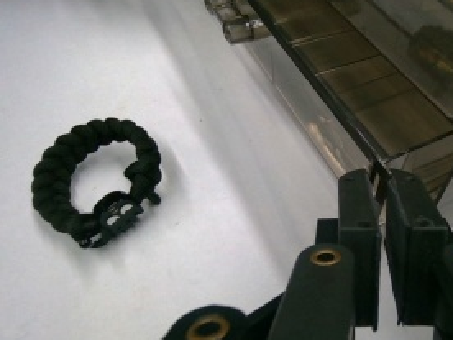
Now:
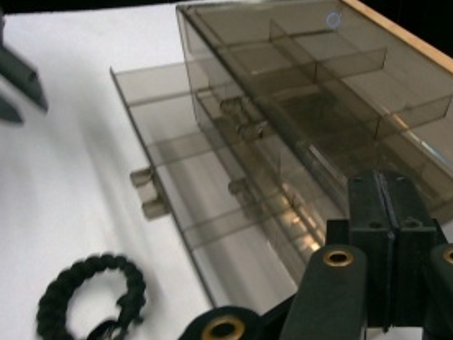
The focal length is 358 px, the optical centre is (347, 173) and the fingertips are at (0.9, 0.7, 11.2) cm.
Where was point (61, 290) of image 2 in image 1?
[60, 159]
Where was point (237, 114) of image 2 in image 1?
out of view
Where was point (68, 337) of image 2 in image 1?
[70, 211]
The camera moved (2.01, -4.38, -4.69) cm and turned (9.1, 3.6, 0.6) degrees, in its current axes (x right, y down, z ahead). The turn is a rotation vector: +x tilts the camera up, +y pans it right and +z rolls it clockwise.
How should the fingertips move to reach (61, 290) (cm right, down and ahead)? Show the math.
In image 1: (60, 159)
Lens distortion: small
Without the rotation = (60, 159) rotated by (-9.1, -3.6, -0.6) degrees = (19, 220)
Parallax in y = 220 - 290 = -70 px
Pixels from centre = 220 - 173 = 47 px
Depth = (focal length × move down - pixels from centre × move ahead) / parallax = (358 × (-4.38) - 47 × (-4.69)) / (-70) = (-1568.04 - (-220.43)) / (-70) = -1347.61 / (-70) = 19.3 cm
Right of the camera ≈ -15.6 cm
Down from the camera ≈ 6.4 cm
Offset = (right, down, depth) - fingertips = (-15.6, 6.4, 19.3) - (0.9, 0.7, 11.2) = (-16.5, 5.7, 8.1) cm
Is that point where the fingertips would close? no
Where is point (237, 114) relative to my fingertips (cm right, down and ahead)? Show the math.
In image 1: out of view, so can't triangulate
Estimated depth ≈ 20.6 cm
Right of the camera = (x - centre x) × depth / focal length = (237 - 347) × 20.6 / 358 = -6.3 cm
Down from the camera = (y - centre y) × depth / focal length = (114 - 173) × 20.6 / 358 = -3.4 cm
Offset = (right, down, depth) - fingertips = (-6.3, -3.4, 20.6) - (0.9, 0.7, 11.2) = (-7.2, -4.1, 9.4) cm
Is that point where the fingertips would close? no
